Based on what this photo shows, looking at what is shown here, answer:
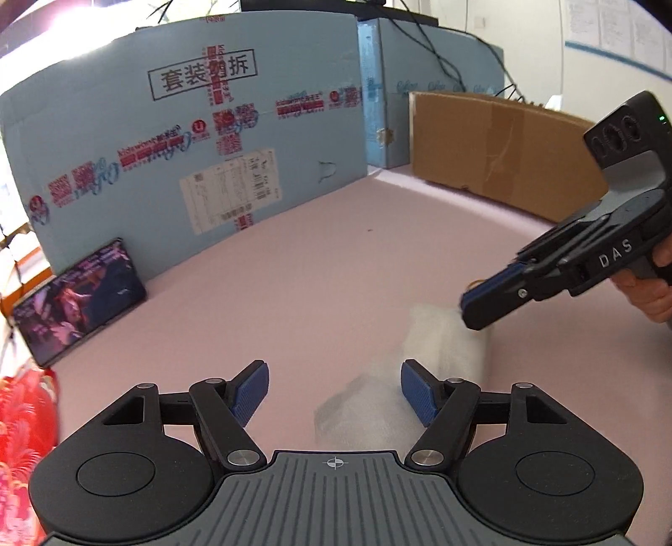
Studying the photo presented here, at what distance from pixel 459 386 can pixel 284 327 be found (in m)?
0.180

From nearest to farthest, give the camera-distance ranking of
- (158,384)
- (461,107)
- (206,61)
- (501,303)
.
(501,303)
(158,384)
(206,61)
(461,107)

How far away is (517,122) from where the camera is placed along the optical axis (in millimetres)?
309

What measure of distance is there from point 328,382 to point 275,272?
0.144 m

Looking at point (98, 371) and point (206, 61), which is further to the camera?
point (206, 61)

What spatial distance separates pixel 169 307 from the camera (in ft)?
0.938

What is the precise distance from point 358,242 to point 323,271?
6.4 cm

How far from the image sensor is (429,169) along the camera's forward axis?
453mm

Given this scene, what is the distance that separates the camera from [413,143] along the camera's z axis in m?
0.445

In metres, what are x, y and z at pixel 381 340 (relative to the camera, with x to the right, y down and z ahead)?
(0.035, 0.039, 0.237)

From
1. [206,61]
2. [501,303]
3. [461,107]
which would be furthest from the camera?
[461,107]

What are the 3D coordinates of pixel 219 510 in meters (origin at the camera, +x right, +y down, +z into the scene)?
(-0.021, 0.039, 0.043)

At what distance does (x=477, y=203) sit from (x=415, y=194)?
94mm

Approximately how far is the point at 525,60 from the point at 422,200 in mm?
2040

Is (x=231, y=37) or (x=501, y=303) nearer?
(x=501, y=303)

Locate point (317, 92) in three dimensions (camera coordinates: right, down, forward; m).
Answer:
(-0.026, -0.273, 0.372)

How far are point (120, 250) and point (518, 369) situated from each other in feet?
1.277

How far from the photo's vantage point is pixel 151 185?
0.286 m

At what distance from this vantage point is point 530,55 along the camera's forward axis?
132.2 centimetres

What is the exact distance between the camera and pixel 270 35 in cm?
28.5

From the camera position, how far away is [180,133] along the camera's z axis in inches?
11.13

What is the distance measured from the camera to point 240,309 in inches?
10.86
